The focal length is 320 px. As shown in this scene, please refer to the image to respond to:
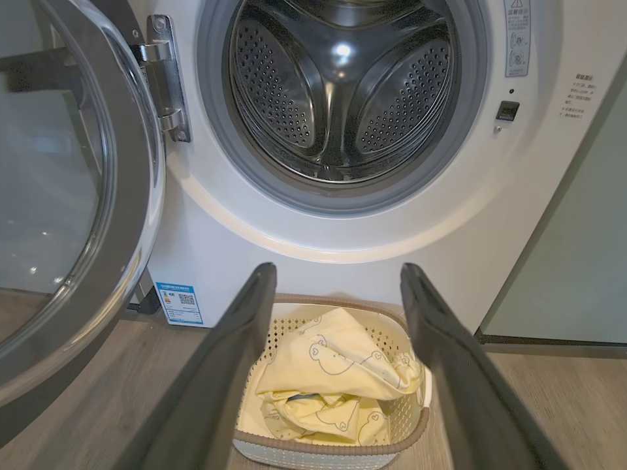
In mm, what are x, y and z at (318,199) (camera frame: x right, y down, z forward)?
(8, -51, 468)

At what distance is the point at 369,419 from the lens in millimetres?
484

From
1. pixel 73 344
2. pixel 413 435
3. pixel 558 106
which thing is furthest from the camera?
pixel 413 435

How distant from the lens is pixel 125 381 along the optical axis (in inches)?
23.84

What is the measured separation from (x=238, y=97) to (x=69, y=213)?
21.6 cm

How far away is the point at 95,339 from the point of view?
0.867 feet

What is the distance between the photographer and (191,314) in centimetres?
63.9

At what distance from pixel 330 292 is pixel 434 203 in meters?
0.232

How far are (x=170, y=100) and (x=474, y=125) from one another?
37.0 centimetres

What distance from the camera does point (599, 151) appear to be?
0.357 meters

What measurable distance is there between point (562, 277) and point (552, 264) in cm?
4.1

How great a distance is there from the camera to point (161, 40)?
0.354 meters

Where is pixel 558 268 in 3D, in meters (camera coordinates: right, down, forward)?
(0.388, 0.054, 0.476)

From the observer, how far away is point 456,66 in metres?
0.340

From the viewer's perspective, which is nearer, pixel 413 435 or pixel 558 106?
pixel 558 106

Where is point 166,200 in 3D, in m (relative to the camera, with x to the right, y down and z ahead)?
(-0.209, -0.050, 0.473)

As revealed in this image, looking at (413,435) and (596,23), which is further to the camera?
(413,435)

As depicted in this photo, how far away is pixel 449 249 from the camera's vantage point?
0.470 m

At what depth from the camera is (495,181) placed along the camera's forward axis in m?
0.402

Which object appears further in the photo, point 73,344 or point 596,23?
point 596,23

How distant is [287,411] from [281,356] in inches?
2.99

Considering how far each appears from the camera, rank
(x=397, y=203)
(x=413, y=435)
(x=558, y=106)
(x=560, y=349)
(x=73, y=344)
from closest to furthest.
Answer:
1. (x=73, y=344)
2. (x=558, y=106)
3. (x=413, y=435)
4. (x=397, y=203)
5. (x=560, y=349)

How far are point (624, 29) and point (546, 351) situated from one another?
632mm
